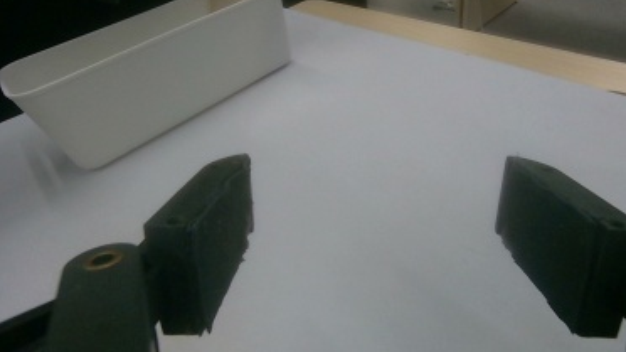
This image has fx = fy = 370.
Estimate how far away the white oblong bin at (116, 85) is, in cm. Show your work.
Actual size ≈ 25.6 cm
Edge pixels: (36, 122), (284, 27)
Size in the image = √((284 − 36)² + (122 − 27)²) = 266 px
Distance from the camera = focal length × actual size / size in the image = 370 × 25.6 / 266 = 35.6 cm
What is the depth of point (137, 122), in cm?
35.6
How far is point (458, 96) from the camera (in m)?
0.352
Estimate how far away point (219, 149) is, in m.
0.352
